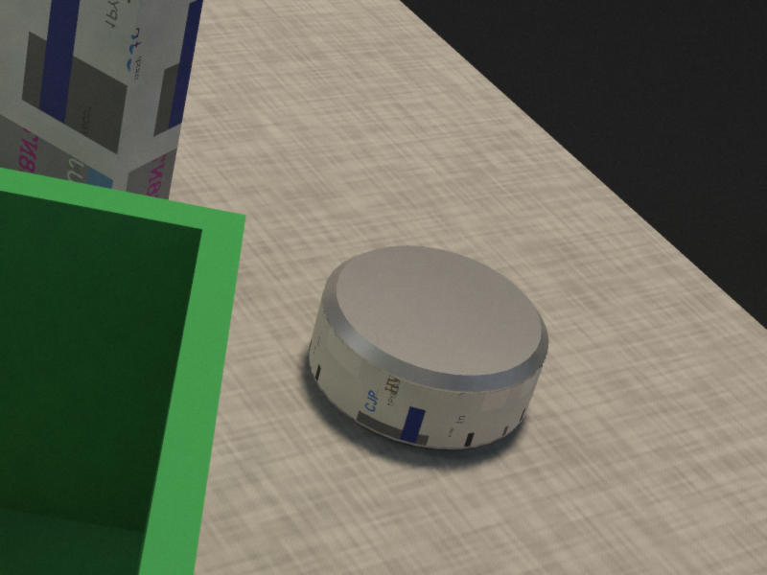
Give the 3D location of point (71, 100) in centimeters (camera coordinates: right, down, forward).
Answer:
(-11.0, -6.6, 56.3)

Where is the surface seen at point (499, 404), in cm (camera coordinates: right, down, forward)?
(4.1, 4.1, 56.5)

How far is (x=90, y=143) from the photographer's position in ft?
1.858

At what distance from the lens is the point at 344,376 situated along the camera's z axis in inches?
22.27

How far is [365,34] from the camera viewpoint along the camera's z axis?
83.1cm

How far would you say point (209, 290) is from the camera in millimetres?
416

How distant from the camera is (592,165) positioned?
2276 millimetres

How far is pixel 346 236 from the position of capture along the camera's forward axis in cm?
67.3

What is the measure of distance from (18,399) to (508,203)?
12.12 inches

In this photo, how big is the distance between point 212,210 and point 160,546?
0.132 metres

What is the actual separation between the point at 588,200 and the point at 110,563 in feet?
1.092

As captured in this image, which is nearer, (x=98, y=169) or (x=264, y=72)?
(x=98, y=169)

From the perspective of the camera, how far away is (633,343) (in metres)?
0.656

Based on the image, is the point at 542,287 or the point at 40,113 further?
the point at 542,287

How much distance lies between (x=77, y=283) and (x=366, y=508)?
0.470ft

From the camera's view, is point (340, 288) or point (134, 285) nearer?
point (134, 285)

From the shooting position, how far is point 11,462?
19.21 inches
